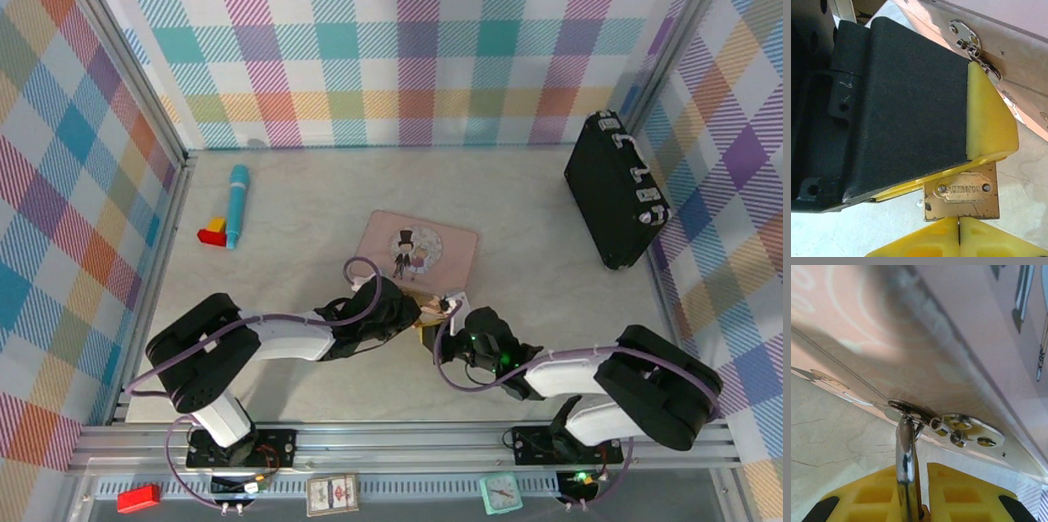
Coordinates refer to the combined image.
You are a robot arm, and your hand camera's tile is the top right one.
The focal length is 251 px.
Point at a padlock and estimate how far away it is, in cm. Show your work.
Location: (961, 200)
Opposite edges: (923, 195), (997, 190)
Apparent span = sqrt((997 - 923)^2 + (195 - 190)^2) = 74 px
Physical span: about 2.7 cm
Depth = focal length * physical span / apparent span = 251 * 2.7 / 74 = 9.2 cm
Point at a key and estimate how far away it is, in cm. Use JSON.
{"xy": [958, 221], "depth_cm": 8.6}
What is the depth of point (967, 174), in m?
0.092
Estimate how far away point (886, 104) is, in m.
0.073
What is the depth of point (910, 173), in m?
0.070
